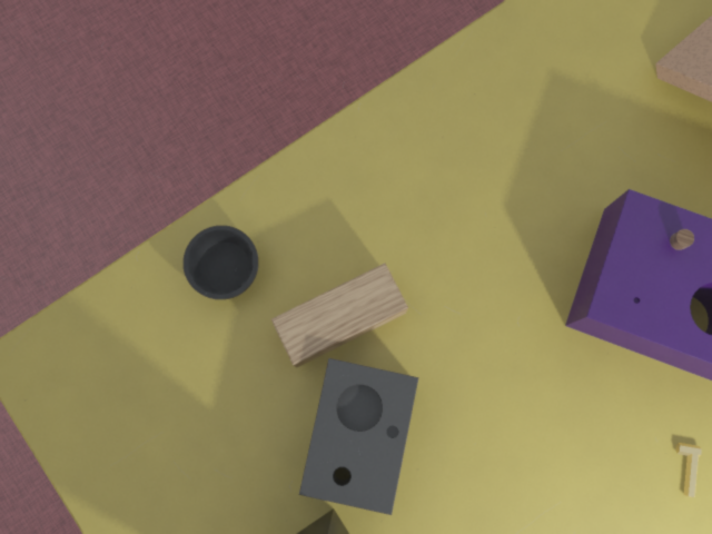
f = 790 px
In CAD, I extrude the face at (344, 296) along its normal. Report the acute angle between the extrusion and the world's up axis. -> 0°
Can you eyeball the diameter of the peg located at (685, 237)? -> 0.013 meters
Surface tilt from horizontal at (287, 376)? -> 0°
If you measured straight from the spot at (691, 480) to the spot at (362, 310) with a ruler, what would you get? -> 0.290 meters
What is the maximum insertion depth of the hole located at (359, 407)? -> 0.014 meters
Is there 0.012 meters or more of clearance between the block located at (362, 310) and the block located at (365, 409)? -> no
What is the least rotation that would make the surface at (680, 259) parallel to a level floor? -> 0°
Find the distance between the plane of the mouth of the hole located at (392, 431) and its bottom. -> 0.005 meters
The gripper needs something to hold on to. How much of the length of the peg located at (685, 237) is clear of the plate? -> 0.013 meters
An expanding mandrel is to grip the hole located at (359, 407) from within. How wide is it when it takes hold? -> 0.035 meters
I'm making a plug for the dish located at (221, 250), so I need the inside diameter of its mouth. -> 0.053 meters
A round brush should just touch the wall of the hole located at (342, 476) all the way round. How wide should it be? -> 0.014 meters
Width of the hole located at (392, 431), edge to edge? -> 0.009 meters
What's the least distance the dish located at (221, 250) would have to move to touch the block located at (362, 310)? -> 0.034 meters
